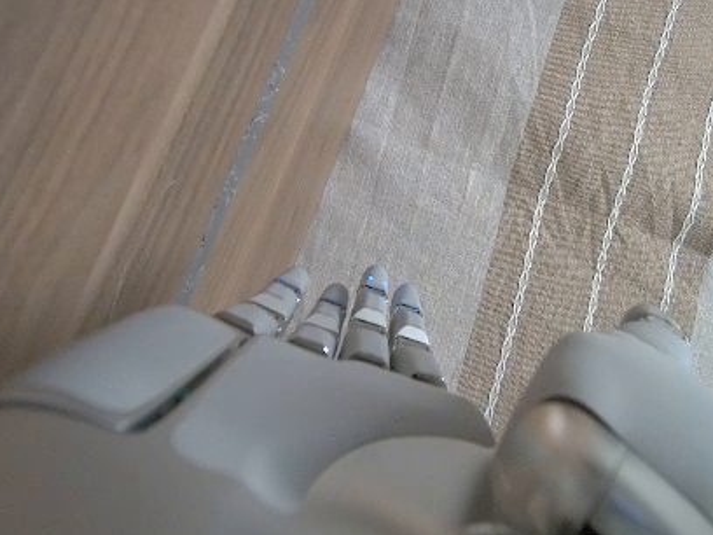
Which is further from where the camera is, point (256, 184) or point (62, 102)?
point (256, 184)

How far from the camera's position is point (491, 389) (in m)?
0.507

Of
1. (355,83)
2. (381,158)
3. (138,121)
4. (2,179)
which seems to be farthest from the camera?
(381,158)

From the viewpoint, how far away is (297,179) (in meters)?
0.411

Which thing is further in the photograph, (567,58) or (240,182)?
(567,58)

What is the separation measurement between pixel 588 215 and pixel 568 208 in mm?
30

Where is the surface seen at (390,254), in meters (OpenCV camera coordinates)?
(0.050, -0.016, 0.528)

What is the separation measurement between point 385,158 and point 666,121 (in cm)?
41.8

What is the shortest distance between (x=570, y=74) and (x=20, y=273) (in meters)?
0.609

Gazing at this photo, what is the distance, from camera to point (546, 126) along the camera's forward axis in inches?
20.21

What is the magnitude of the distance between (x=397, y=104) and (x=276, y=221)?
259 millimetres

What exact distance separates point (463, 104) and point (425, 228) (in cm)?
17.3

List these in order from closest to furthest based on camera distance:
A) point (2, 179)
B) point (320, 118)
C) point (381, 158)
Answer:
point (2, 179) < point (320, 118) < point (381, 158)

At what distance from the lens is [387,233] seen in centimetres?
53.0

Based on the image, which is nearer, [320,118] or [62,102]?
[62,102]

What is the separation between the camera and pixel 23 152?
14.3cm

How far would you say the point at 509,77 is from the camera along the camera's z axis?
523 millimetres

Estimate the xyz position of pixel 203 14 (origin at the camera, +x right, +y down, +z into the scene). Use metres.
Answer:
(-0.067, -0.106, 0.193)

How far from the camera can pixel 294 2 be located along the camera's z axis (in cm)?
26.7

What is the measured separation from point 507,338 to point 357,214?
0.855 feet

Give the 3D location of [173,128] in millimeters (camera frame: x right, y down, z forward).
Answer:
(-84, -61, 204)

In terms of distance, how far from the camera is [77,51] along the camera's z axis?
0.146 metres

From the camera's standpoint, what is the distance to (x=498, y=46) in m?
0.527
